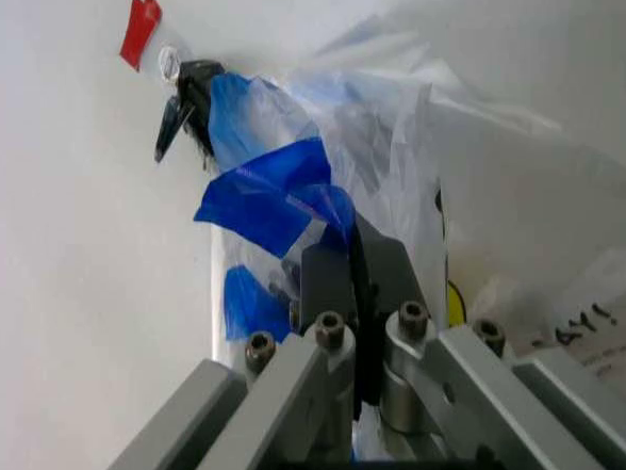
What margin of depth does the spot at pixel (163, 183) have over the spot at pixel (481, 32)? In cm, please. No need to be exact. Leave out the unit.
12
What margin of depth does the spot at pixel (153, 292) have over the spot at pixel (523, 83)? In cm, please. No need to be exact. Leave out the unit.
16
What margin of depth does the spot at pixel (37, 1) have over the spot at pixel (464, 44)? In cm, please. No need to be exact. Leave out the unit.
10
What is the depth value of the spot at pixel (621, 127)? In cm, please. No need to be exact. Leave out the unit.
25
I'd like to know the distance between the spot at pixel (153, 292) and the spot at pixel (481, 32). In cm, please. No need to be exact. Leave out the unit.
40
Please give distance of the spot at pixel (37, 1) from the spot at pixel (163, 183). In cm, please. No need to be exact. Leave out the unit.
20
